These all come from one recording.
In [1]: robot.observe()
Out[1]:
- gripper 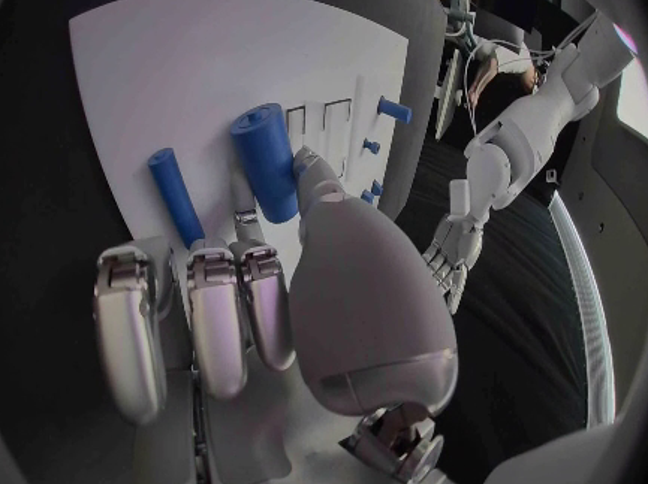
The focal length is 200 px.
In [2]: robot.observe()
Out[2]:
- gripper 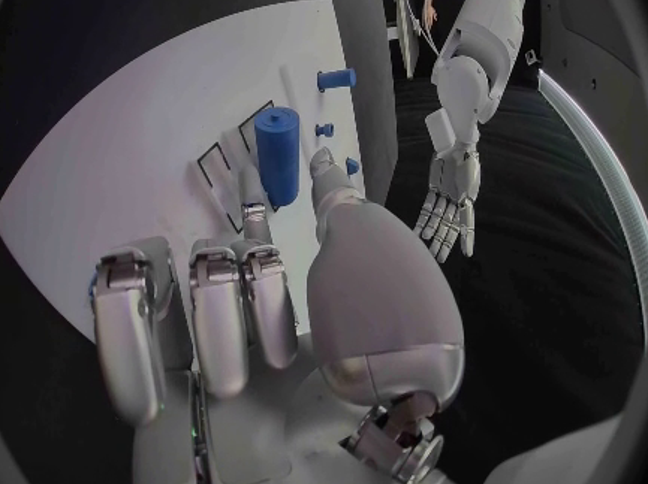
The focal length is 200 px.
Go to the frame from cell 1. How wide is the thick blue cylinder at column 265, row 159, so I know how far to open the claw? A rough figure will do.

Approximately 32 mm

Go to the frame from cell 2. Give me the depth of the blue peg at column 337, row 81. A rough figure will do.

Approximately 207 mm

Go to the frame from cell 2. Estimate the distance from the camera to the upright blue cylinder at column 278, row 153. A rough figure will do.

Approximately 138 mm

